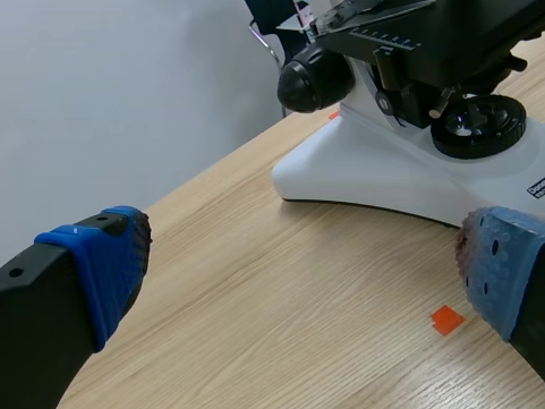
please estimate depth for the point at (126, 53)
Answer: Depth: 1229 millimeters.
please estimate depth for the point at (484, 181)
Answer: Depth: 316 millimeters.
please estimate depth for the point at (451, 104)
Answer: Depth: 352 millimeters.
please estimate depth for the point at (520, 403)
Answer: Depth: 260 millimeters.
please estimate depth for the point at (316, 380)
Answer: Depth: 326 millimeters.
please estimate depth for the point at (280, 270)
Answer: Depth: 424 millimeters.
